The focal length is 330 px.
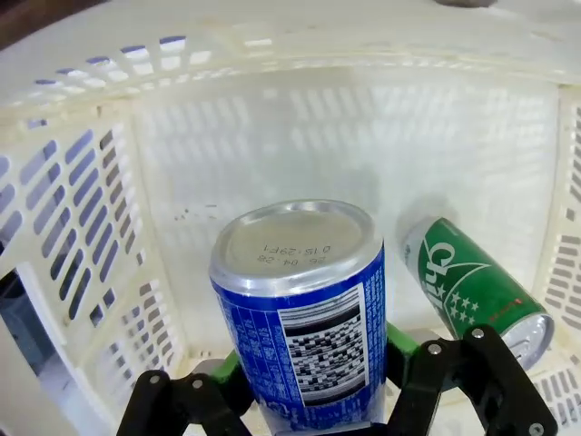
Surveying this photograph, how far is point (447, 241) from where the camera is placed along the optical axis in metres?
0.210

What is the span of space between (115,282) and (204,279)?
0.086m

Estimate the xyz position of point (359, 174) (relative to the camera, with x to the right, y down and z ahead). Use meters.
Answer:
(0.049, -0.036, 0.234)

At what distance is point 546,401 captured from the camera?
0.183 metres

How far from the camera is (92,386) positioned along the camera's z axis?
5.41 inches

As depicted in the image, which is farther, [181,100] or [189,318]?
[189,318]

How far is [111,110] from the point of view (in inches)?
7.55

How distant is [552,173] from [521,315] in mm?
185

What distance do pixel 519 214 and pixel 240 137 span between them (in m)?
0.248

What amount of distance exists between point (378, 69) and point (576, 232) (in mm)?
226

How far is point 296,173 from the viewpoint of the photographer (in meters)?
0.233

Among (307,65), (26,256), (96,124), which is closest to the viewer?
(26,256)

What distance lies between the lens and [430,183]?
236 millimetres

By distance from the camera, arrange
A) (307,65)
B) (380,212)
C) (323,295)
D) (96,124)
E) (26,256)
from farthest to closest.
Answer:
(380,212), (307,65), (96,124), (26,256), (323,295)

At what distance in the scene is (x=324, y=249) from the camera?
9.0cm

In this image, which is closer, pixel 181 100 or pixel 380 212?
pixel 181 100

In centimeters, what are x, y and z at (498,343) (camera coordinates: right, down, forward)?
(6.9, 4.0, 8.9)

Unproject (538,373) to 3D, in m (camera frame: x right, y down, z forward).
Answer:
(0.221, 0.134, 0.212)

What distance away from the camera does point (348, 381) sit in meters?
0.094

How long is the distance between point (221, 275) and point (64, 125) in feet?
0.428

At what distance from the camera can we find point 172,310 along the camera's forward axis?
0.267 meters

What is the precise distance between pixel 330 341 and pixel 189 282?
0.665 feet

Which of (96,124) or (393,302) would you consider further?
(393,302)
